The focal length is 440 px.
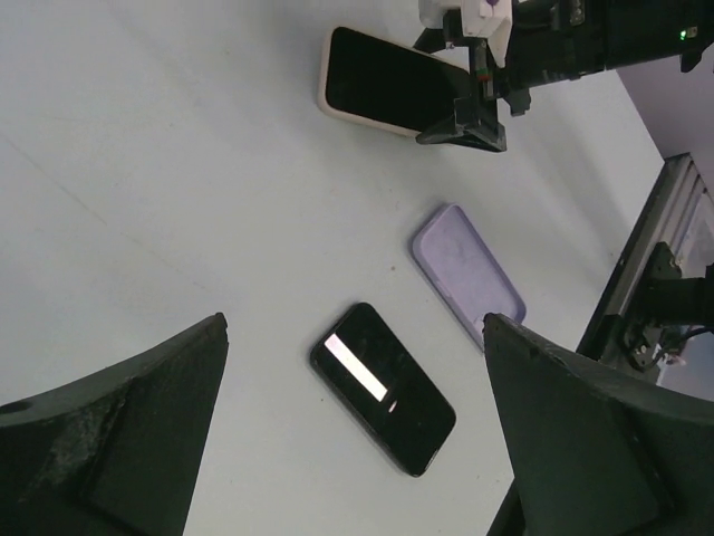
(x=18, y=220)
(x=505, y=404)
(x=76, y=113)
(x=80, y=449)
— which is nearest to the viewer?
(x=80, y=449)

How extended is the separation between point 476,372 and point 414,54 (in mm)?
312

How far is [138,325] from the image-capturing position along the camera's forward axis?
275 mm

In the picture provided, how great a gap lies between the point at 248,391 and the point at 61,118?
211 mm

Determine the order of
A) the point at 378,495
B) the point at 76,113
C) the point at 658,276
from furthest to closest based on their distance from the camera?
the point at 658,276 → the point at 378,495 → the point at 76,113

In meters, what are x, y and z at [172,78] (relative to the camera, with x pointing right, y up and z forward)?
(-0.132, 0.135, 0.303)

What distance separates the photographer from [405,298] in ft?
1.276

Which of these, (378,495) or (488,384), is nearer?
(378,495)

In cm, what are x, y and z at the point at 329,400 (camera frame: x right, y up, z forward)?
(-2.4, -10.0, 33.9)

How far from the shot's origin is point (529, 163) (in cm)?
50.5

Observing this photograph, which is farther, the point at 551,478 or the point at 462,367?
the point at 462,367

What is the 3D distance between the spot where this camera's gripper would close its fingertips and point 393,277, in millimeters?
237

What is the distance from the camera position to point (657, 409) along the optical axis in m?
0.069

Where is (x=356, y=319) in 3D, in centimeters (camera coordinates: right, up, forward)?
(-0.4, -3.9, 35.3)

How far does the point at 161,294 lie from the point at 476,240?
0.974 feet

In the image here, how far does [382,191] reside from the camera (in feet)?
1.275

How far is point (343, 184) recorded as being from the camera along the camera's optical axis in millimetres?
368

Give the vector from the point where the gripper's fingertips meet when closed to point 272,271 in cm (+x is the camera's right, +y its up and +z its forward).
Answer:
(-6.4, 1.7, 17.7)

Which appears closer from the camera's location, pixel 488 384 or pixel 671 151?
pixel 488 384

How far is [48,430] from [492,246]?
1.430ft

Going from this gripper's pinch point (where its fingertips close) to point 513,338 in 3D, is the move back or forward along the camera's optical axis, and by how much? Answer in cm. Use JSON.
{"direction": "back", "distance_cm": 2.8}

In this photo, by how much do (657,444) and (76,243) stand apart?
0.297m

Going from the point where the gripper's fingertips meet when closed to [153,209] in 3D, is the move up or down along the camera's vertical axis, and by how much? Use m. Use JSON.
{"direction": "up", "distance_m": 0.059}

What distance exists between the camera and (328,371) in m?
0.333

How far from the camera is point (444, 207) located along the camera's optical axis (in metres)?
0.419

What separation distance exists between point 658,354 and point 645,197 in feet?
0.766

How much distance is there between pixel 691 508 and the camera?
0.197 ft
